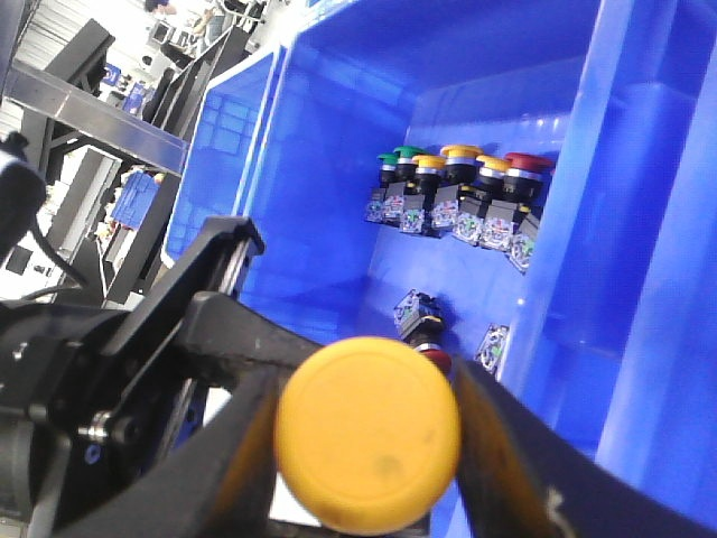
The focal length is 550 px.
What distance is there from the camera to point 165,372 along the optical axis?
6.52 inches

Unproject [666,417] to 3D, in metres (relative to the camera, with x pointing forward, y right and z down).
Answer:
(0.155, 0.084, 0.045)

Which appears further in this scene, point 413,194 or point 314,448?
point 413,194

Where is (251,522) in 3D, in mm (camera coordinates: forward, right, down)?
(88, -18, 42)

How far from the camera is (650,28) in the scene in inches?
7.50

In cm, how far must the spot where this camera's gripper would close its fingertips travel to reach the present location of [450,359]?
34.4

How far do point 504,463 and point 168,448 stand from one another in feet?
0.377

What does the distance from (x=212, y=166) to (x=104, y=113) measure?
8.06 inches

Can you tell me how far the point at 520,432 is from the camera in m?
0.085

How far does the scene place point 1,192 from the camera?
0.429 ft

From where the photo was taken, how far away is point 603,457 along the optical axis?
0.531 ft

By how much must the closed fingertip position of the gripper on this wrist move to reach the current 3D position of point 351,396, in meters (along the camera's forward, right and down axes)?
(-0.018, -0.003, -0.007)

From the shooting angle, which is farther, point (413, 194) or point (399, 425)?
point (413, 194)

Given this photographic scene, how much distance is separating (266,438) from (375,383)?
0.022 meters

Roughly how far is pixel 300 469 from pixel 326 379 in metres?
0.016

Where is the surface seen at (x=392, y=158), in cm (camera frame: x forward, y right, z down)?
(56.3, 3.0, -10.2)

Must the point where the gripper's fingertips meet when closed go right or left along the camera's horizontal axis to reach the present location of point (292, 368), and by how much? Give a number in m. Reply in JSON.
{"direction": "left", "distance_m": 0.021}

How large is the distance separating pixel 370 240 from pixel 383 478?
1.747 ft

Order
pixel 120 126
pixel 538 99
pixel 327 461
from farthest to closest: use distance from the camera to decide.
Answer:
1. pixel 120 126
2. pixel 538 99
3. pixel 327 461

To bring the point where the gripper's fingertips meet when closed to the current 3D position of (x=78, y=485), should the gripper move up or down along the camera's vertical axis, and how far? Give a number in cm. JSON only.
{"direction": "down", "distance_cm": 2.7}

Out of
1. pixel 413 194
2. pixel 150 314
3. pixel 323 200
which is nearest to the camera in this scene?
pixel 150 314

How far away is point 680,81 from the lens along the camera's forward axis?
0.198m

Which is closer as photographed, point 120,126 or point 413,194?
point 413,194

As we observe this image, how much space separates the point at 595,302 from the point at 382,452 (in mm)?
133

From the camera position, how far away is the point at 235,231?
0.195 meters

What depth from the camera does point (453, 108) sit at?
0.538 m

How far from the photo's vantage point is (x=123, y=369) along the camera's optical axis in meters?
0.155
